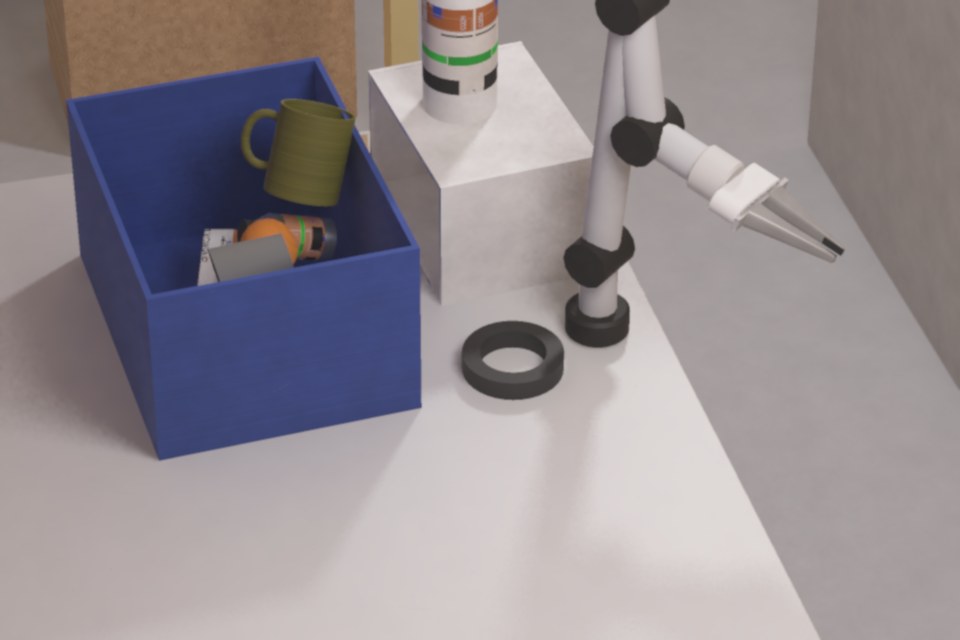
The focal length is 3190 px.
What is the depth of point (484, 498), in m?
3.424
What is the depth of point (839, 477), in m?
4.616
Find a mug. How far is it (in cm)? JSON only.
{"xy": [304, 151], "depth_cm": 356.1}
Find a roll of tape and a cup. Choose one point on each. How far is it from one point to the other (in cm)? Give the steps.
Roll of tape: at (512, 381), depth ≈ 354.7 cm
Cup: at (250, 257), depth ≈ 347.3 cm
Difference in the image plane ≈ 31.7 cm
Depth difference = 354.7 − 347.3 = 7.4 cm
Straight-line distance = √(difference in the image plane² + depth difference²) = √(31.7² + 7.4²) = 32.6 cm
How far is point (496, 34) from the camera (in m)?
3.663
